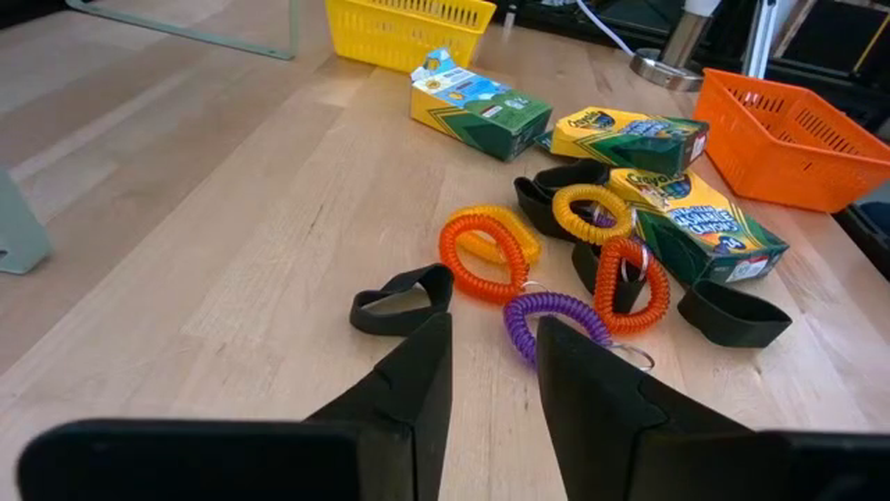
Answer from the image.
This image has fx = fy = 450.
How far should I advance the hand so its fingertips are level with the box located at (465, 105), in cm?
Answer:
Approx. 33.5 cm.
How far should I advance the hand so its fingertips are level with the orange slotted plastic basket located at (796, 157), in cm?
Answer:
Approx. 31.6 cm.
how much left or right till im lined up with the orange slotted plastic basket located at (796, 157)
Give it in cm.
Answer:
30.5 cm right.
